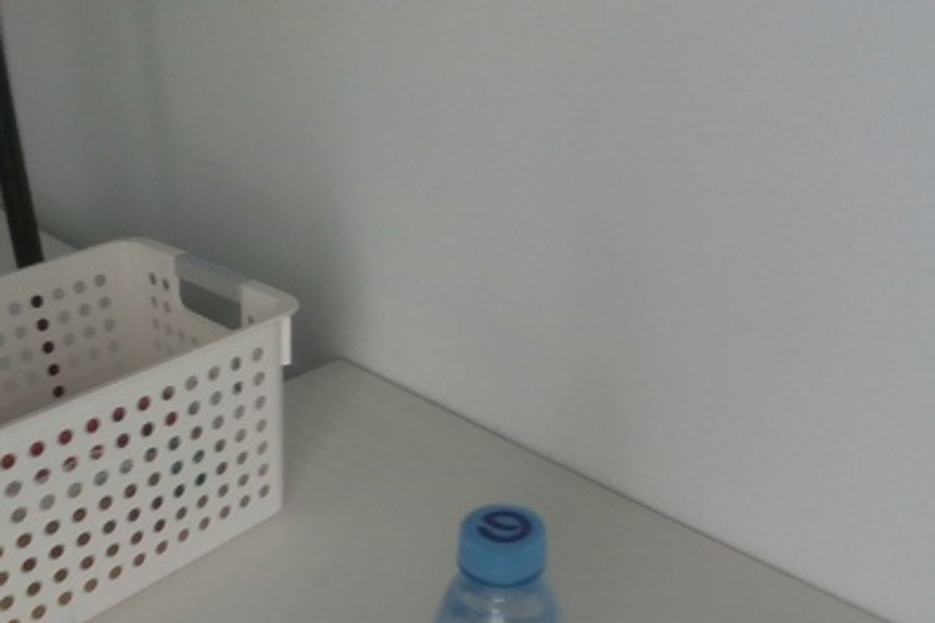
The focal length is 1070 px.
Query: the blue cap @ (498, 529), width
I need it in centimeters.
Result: The blue cap @ (498, 529): about 3 cm.
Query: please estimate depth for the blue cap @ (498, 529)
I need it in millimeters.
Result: I'd estimate 368 mm.
